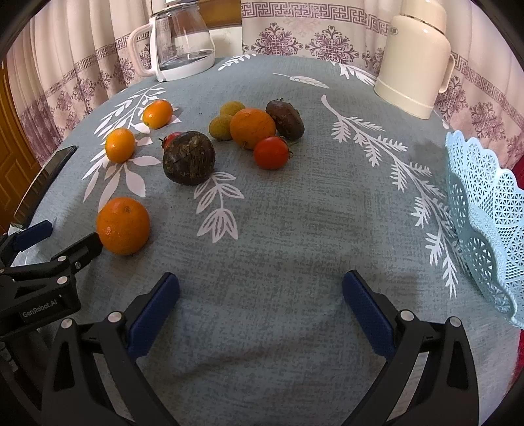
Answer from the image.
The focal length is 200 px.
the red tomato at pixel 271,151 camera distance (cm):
14.5
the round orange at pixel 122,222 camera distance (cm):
10.4
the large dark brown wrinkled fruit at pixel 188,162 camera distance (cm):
13.7
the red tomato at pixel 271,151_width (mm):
27
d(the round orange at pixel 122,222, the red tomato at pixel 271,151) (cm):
11.5
